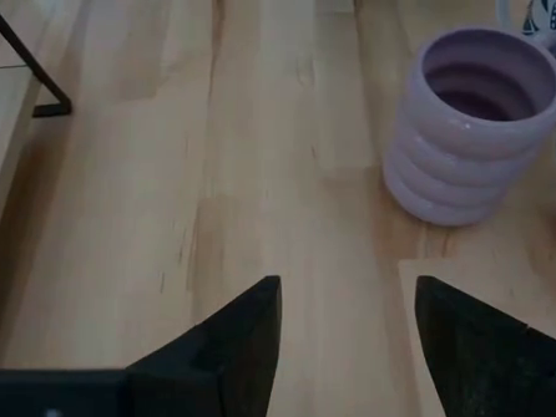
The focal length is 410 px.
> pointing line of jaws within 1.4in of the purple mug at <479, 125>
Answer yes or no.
No.
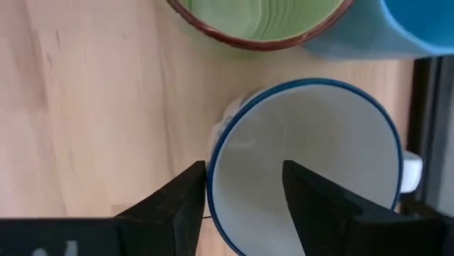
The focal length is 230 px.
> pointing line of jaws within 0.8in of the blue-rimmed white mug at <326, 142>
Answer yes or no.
No.
